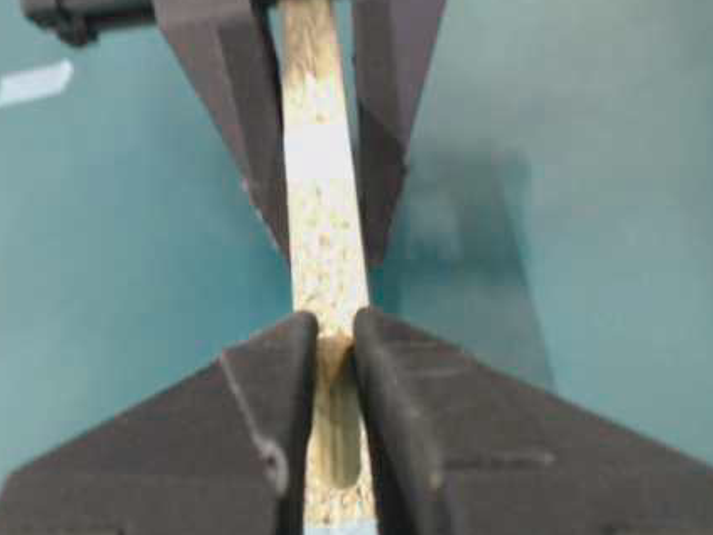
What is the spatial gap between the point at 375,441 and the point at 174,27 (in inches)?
5.90

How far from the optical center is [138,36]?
0.41 m

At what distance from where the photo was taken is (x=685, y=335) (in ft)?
0.86

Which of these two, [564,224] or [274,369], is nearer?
[274,369]

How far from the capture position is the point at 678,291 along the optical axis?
0.901 ft

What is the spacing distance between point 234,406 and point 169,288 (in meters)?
0.20

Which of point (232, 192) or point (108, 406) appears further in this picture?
point (232, 192)

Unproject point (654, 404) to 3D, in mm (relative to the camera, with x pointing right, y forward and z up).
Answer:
(66, 247, -31)

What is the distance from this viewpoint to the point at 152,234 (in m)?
0.32

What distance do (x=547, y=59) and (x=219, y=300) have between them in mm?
143

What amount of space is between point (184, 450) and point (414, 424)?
0.083 feet

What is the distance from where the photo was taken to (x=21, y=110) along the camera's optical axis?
377 mm

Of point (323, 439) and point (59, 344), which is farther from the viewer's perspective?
point (59, 344)

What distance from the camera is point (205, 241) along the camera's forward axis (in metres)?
0.31

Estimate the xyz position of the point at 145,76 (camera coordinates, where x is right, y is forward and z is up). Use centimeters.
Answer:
(-7.4, 38.4, 6.7)

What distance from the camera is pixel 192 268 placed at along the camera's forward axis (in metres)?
0.31

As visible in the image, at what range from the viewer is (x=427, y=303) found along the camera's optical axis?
0.926 ft

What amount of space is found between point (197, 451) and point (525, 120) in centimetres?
25.9

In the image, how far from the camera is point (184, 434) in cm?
10.0

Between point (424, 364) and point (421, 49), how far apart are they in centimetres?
15.9

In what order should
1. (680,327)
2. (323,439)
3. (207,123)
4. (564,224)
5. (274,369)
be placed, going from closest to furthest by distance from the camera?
(274,369)
(323,439)
(680,327)
(564,224)
(207,123)

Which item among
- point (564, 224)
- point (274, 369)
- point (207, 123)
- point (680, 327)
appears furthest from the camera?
point (207, 123)

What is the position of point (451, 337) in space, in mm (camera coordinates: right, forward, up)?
(23, 272, -17)
